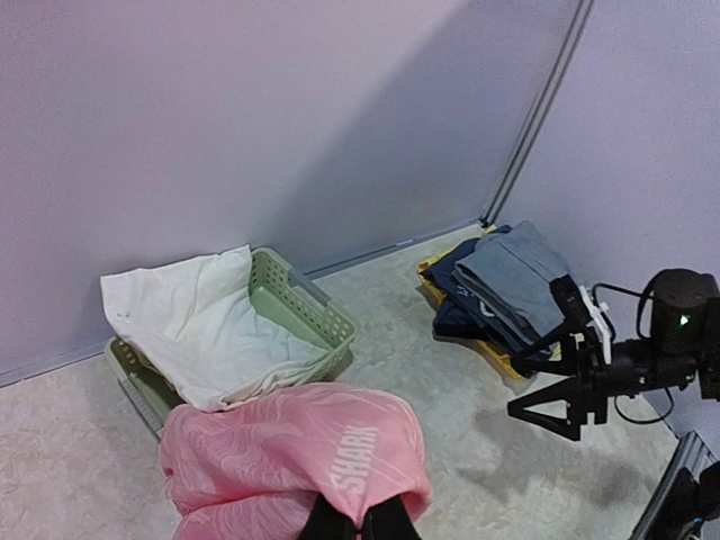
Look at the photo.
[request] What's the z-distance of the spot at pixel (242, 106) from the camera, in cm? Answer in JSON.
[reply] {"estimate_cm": 40.2}
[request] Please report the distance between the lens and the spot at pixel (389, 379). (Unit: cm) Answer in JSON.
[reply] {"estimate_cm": 56.3}
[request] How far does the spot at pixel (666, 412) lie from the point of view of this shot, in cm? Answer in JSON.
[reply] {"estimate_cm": 58.8}
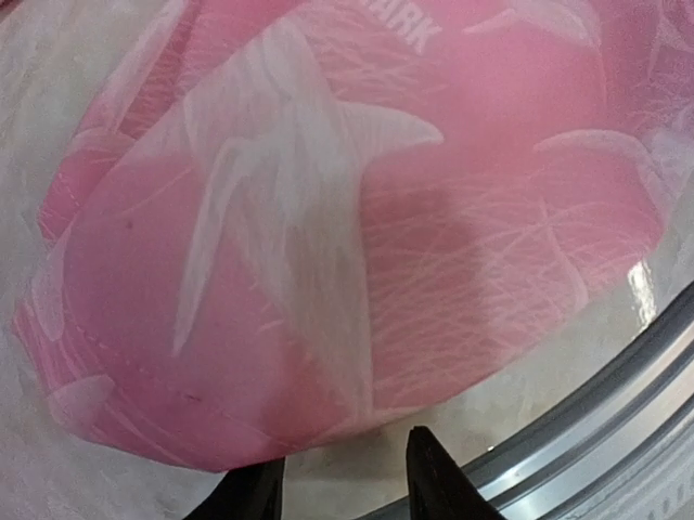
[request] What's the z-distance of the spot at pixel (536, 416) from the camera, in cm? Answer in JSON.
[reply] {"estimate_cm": 10.6}
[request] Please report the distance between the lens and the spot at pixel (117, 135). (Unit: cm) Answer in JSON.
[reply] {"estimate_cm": 9.0}
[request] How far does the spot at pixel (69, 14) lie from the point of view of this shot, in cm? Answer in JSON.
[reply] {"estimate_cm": 9.1}
